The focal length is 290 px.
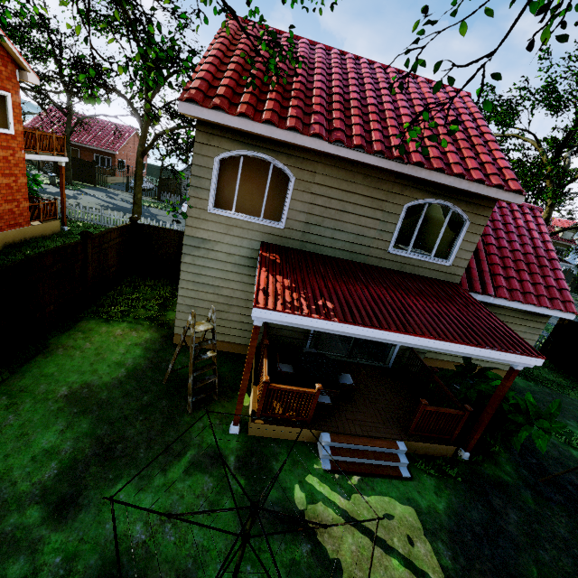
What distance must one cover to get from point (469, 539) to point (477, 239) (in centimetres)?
698

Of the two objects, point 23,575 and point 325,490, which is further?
point 325,490

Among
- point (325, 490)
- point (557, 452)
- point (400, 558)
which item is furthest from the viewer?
point (557, 452)

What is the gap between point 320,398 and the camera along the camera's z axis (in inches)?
261

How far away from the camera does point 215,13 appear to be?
5898 mm

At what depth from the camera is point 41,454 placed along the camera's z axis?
4980 millimetres

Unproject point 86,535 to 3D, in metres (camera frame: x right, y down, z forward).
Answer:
(-2.90, 3.52, 4.13)

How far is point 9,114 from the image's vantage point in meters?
10.9

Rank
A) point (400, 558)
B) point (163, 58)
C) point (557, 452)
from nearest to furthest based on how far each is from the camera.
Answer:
point (400, 558), point (163, 58), point (557, 452)

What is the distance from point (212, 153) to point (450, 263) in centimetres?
714

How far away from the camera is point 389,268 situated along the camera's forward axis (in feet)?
27.4

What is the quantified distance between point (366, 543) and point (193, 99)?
359 inches

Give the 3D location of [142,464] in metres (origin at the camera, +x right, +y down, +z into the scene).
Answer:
(-2.65, 3.17, 5.22)

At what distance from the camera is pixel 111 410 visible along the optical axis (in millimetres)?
6102

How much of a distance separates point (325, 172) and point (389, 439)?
660 centimetres

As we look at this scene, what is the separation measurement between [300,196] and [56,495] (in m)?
7.42

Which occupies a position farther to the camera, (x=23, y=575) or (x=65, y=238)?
(x=65, y=238)

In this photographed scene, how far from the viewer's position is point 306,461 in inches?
239

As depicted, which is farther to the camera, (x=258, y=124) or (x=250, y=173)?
(x=250, y=173)

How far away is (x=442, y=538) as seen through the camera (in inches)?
206

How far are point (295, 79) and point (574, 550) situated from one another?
1197cm

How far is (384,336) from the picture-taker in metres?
5.40

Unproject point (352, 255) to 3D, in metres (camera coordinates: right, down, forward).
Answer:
(1.79, -0.95, 8.12)
